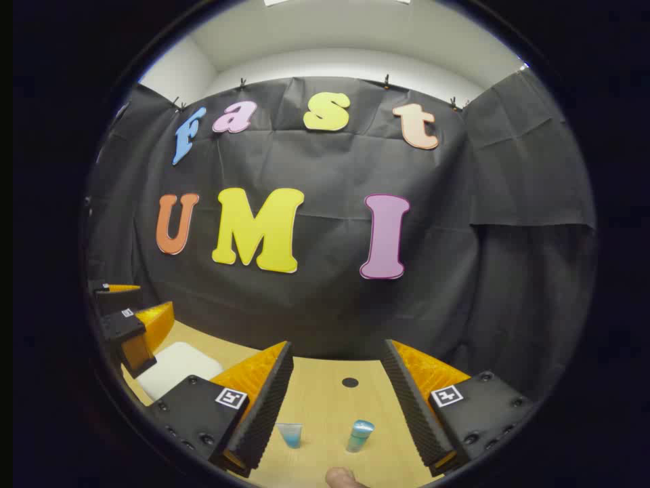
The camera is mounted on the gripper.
the surface at (206, 202)–the surface at (198, 265) distance: 26.7 centimeters
the surface at (326, 87)–the surface at (345, 306) distance: 107.7 centimeters
the surface at (345, 306) camera range: 70.3 centimeters
depth reading for the surface at (309, 105): 71.5 centimeters
distance camera to the surface at (326, 87): 73.4 centimeters
d(the surface at (471, 262), the surface at (309, 105)): 102.0 centimeters
range to the surface at (471, 262): 73.2 centimeters
range to the surface at (311, 228): 70.4 centimeters
